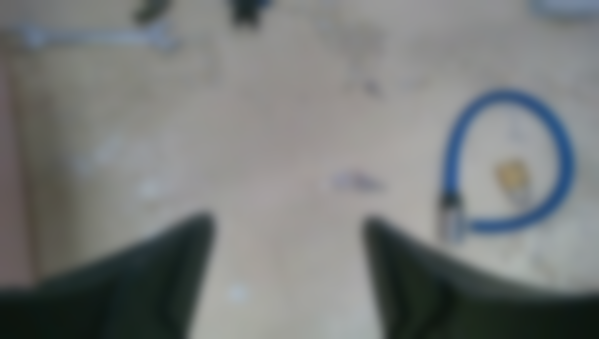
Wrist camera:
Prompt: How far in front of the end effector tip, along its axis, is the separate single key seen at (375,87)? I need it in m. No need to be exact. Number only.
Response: 0.26

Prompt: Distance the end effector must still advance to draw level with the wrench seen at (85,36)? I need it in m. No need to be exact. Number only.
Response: 0.26

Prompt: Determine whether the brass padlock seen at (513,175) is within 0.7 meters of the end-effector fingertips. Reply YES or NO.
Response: YES

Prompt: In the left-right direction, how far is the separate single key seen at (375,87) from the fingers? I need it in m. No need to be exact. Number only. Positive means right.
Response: +0.10

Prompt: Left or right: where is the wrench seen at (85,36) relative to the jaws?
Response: left

